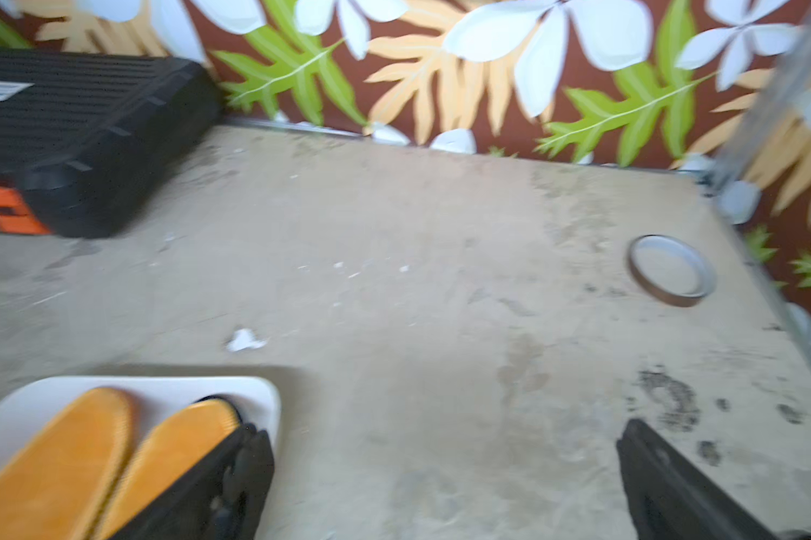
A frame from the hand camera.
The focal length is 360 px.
The lateral shift required before the jaws line up with the fuzzy orange insole at <30, 518> is 23.8cm left.
The approach depth from the fingertips to the fuzzy orange insole at <30, 518> is about 5.6cm.
Measured left/right from the fingertips, the tape roll sits 27.0cm right.
In the end effector frame, the vertical misalignment between the approach axis and the fuzzy orange insole at <30, 518> is 14.4cm down.
